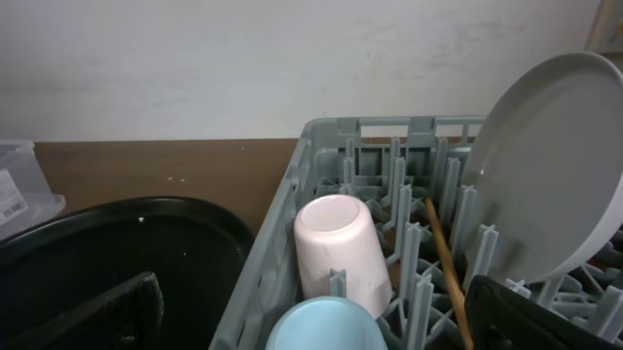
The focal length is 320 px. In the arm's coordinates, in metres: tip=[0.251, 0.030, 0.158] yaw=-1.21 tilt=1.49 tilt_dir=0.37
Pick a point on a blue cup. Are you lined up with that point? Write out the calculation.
Blue cup: at (326, 326)
Where the gripper would land if lowered vertically: below the picture
Error right in the picture ≈ 0.003 m
Error up in the picture ≈ 0.033 m
Picture right, in the arm's axes = (cos(yaw), sin(yaw)) = (cos(-1.21), sin(-1.21)) = (0.353, -0.936)
Picture up, in the arm's axes = (-sin(yaw), cos(yaw)) = (0.936, 0.353)
Move = error right × picture right + error up × picture up = 0.003 × (0.353, -0.936) + 0.033 × (0.936, 0.353) = (0.032, 0.009) m
New position = tip + move = (0.251, 0.030) + (0.032, 0.009) = (0.283, 0.039) m
Length of the move = √(0.032² + 0.009²) = 0.033 m
Lined up (within 0.02 m)? 0.033 ≥ 0.02, so no
